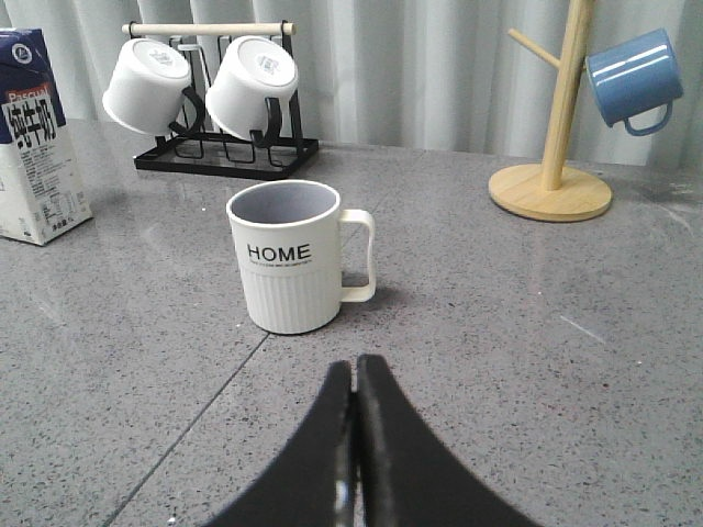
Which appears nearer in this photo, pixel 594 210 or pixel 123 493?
pixel 123 493

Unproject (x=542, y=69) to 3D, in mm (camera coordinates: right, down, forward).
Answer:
(244, -228, 686)

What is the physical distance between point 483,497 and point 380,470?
14mm

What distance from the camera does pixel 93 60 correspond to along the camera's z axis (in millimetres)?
917

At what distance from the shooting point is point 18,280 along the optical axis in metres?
0.496

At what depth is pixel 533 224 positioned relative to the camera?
554 mm

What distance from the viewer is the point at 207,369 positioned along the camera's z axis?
1.261ft

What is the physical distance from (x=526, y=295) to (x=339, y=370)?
37.2cm

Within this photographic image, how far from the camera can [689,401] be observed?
1.129 ft

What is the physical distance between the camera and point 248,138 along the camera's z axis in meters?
0.655

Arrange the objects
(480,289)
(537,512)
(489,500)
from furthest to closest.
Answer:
1. (480,289)
2. (537,512)
3. (489,500)

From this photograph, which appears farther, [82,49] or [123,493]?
[82,49]

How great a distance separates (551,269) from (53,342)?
41.5 centimetres

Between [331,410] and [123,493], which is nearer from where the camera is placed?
[331,410]

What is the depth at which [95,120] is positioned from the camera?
0.968 metres

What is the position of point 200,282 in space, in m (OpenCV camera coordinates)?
(-0.132, 0.028, 0.482)

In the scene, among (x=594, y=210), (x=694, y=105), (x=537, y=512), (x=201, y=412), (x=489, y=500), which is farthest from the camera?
(x=694, y=105)

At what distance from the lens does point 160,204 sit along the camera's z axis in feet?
2.055

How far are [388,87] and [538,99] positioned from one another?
0.680 ft

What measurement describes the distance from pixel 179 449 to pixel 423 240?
301 millimetres

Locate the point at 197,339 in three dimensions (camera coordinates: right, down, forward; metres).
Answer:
(-0.115, 0.068, 0.414)

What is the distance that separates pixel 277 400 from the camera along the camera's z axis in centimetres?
35.7

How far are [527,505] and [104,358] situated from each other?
0.300 metres
